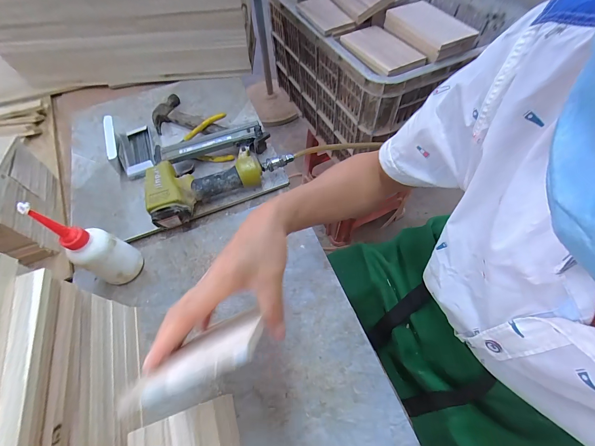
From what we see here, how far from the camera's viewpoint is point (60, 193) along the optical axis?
51.7 cm

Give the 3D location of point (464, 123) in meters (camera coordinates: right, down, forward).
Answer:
(0.149, -0.089, 0.239)

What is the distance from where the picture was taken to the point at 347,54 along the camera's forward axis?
1.671ft

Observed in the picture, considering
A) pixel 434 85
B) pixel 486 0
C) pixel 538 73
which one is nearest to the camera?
pixel 538 73

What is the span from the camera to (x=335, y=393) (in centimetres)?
34.0

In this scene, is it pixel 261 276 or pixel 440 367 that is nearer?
pixel 261 276

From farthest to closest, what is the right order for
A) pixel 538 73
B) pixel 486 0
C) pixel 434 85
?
pixel 486 0 > pixel 434 85 > pixel 538 73

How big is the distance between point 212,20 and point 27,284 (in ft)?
1.89

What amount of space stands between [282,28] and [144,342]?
31.60 inches

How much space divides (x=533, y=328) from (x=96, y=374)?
16.06 inches

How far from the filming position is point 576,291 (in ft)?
0.55

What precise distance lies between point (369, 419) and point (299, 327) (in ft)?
0.45

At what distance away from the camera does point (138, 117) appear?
623 millimetres

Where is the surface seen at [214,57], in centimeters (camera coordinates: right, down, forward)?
(-19.3, -38.4, 62.0)

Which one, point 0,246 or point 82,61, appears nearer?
point 0,246

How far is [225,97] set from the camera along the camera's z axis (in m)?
0.63

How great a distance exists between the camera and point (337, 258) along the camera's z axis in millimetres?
549

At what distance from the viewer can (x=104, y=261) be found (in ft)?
1.23

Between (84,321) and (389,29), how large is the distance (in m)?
0.69

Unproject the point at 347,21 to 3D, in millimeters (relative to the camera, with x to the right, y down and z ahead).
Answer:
(106, -426, 564)

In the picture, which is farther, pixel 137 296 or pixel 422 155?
pixel 137 296

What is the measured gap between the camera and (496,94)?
209mm

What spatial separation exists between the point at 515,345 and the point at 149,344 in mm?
427
